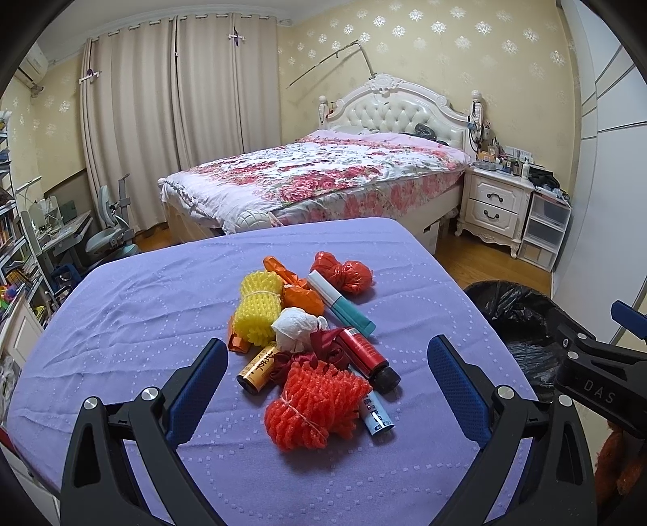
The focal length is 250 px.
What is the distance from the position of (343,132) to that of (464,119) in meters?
1.193

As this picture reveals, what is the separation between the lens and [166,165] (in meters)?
2.094

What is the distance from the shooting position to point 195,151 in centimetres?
225.2

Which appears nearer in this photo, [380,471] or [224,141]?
[380,471]

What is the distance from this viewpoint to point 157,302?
0.309m

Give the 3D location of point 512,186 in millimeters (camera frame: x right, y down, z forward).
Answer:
(1255, -577, 1258)

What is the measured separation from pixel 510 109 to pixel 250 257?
2218mm

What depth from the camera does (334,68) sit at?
2194mm

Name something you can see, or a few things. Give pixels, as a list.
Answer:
- orange foam net (318,407)

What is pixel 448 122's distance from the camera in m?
1.662

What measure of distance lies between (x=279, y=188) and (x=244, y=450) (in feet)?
2.205

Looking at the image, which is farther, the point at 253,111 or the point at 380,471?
the point at 253,111

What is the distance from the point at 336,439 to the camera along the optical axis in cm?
16.0

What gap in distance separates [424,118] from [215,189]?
6.308 ft

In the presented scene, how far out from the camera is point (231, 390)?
199 mm

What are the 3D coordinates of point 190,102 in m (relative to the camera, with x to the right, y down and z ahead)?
(-1.490, -1.840, 1.934)

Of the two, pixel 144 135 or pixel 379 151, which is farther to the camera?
pixel 144 135

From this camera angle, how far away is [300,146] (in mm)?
1996
